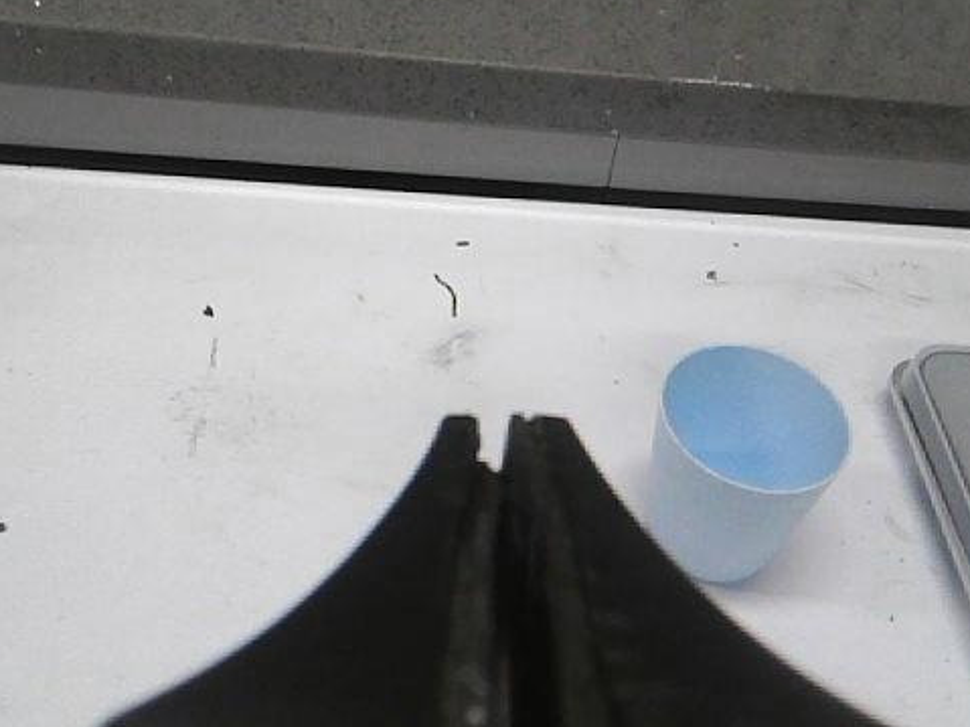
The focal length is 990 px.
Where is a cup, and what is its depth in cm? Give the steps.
Pixel: (750, 436)
Endpoints: (661, 404), (803, 514)
Span in pixels = sqrt((803 - 661)^2 + (514 - 404)^2) = 180 px
Actual span ≈ 7.4 cm
Distance from the camera = focal length * actual span / span in pixels = 990 * 7.4 / 180 = 40.7 cm
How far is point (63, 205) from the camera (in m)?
0.567
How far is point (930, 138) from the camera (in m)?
0.587
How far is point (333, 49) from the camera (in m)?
0.544
